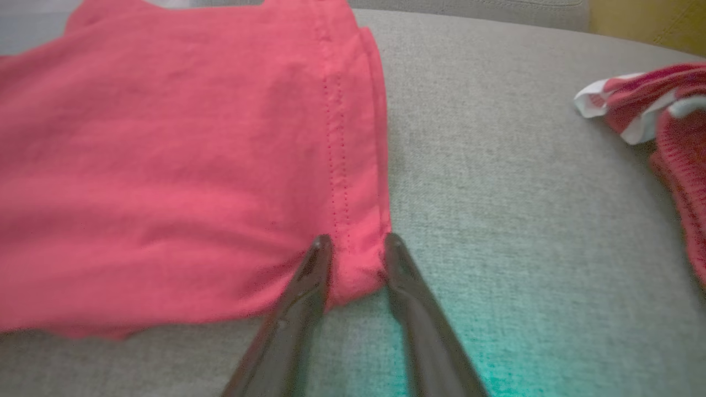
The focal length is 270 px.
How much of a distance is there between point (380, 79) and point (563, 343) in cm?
11.3

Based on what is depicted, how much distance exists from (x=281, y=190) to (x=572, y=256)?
0.363 ft

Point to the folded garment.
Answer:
(662, 111)

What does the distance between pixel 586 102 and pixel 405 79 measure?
0.310 ft

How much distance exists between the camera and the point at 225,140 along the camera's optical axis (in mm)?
88

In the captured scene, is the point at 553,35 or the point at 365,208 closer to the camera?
the point at 365,208

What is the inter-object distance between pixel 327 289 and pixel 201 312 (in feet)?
0.122

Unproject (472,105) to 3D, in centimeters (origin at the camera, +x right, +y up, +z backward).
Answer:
(6.2, 6.0, -14.0)

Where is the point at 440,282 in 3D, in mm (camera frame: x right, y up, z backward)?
(31, -22, -95)

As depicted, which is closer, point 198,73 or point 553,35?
point 198,73

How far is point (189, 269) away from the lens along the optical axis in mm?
78

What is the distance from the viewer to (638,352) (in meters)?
0.087

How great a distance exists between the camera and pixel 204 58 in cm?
9.3

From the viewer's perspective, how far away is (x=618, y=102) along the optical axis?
0.120m

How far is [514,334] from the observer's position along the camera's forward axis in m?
0.088

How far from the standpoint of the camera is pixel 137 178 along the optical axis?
3.26 inches

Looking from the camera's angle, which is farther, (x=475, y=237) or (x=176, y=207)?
(x=475, y=237)

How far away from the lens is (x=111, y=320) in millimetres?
73
